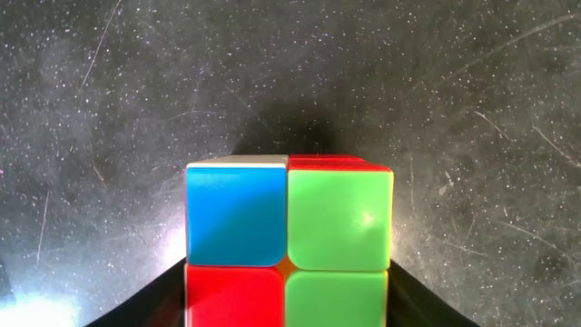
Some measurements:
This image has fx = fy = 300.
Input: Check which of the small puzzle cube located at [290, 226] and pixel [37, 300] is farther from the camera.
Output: pixel [37, 300]
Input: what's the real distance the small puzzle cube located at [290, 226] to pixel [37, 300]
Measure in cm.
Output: 13.2 centimetres
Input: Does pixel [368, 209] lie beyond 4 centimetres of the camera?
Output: yes
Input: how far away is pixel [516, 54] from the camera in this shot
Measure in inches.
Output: 4.5 inches
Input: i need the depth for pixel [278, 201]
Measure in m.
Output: 0.074 metres
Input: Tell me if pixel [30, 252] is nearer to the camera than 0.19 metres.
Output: yes
